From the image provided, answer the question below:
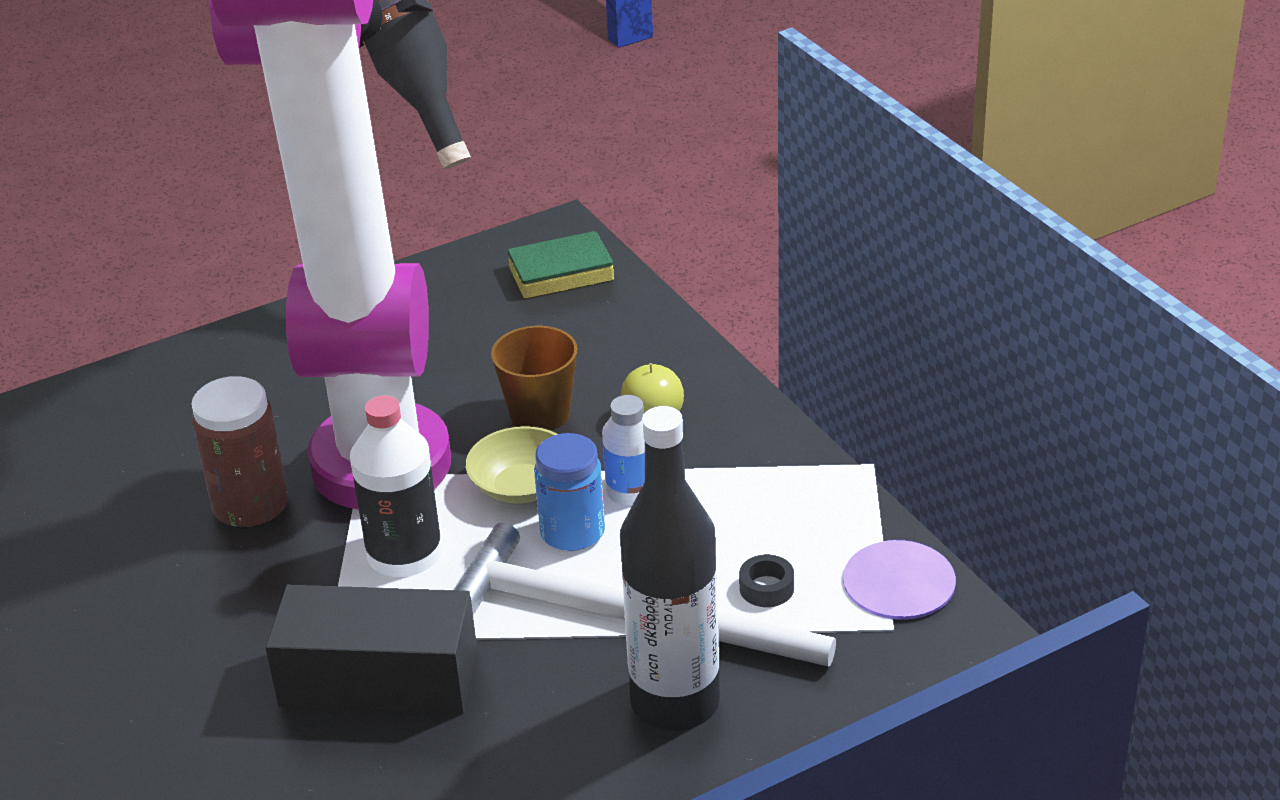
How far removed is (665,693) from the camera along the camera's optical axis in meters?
1.664

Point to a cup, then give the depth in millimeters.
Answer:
(536, 375), 1955 millimeters

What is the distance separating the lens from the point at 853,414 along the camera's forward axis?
2547mm

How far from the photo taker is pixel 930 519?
2463 millimetres

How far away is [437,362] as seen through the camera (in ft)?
6.930

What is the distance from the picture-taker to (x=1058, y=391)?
212.4 cm

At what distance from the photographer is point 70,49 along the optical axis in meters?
4.453

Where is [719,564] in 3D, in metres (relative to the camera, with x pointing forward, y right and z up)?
(1.845, 0.072, -0.149)

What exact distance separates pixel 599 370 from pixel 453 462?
0.653 ft

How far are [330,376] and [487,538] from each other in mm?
208

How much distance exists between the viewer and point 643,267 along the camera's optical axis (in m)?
2.235

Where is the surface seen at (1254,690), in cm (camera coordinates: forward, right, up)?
(199.7, 60.4, -28.5)

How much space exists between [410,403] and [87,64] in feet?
9.068

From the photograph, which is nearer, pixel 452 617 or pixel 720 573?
pixel 452 617

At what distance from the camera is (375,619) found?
5.603 feet

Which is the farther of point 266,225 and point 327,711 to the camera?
point 266,225

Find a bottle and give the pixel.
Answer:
(670, 588)

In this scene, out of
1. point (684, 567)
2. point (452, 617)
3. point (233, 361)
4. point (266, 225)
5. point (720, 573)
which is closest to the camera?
point (684, 567)

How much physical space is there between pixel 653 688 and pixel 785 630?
141mm
